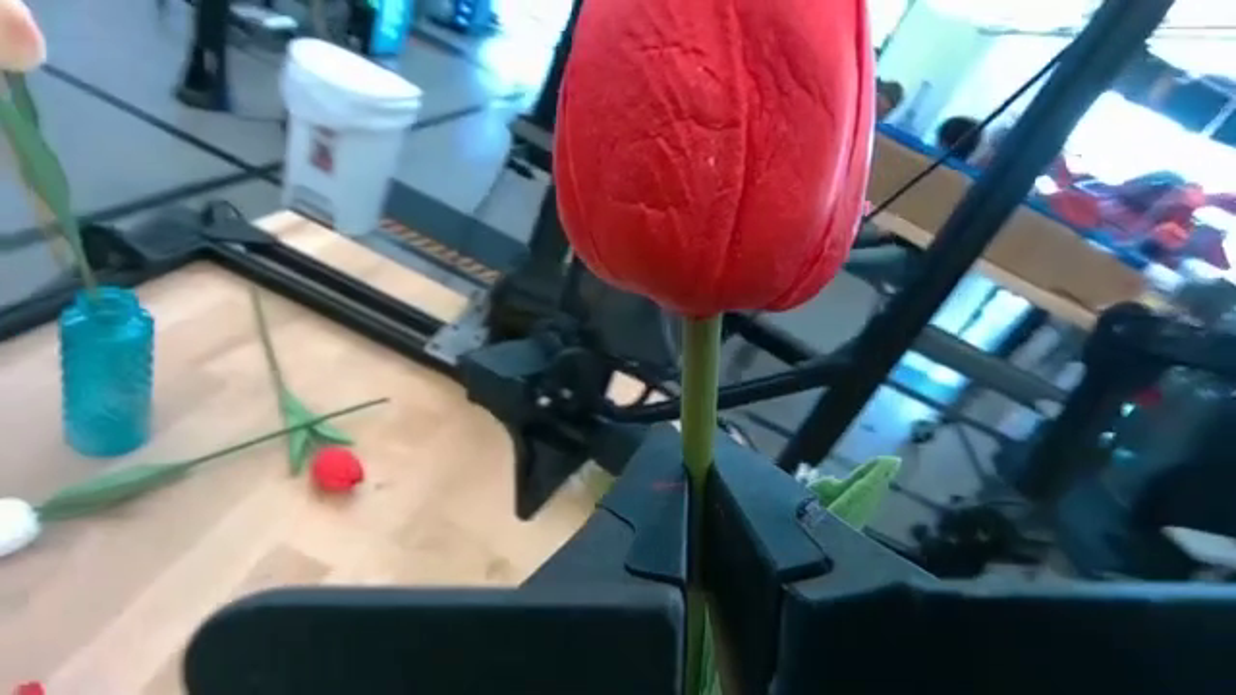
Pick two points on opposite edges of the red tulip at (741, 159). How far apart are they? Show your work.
Actual span: about 4.4 cm
Endpoints: (553, 159), (870, 159)
Span in the image = 870 - 553 = 317 px
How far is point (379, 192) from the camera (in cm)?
264.0
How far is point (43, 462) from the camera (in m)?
0.47
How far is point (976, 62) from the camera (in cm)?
338.5
